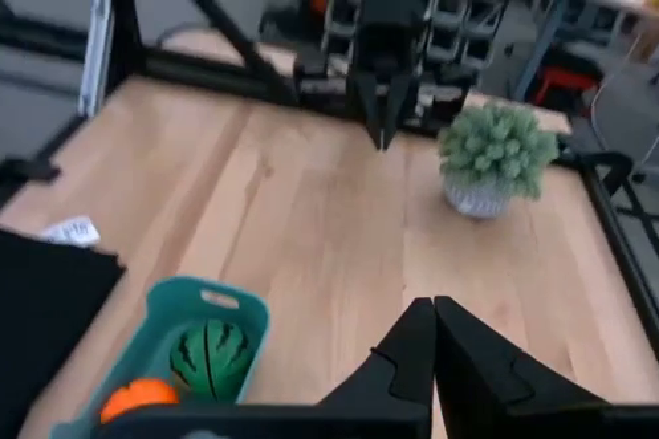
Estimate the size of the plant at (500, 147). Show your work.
True span ≈ 13.6 cm
Edge pixels: (441, 133), (550, 160)
Span in pixels = √((550 − 441)² + (160 − 133)²) = 112 px
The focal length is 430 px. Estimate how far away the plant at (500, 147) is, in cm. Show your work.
Depth = focal length × true span / span in pixels = 430 × 13.6 / 112 = 52.2 cm
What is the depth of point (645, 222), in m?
2.06
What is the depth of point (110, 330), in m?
0.37
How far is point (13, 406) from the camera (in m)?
0.31
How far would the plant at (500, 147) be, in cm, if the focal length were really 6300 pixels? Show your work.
Depth = focal length × true span / span in pixels = 6300 × 13.6 / 112 = 765.0 cm
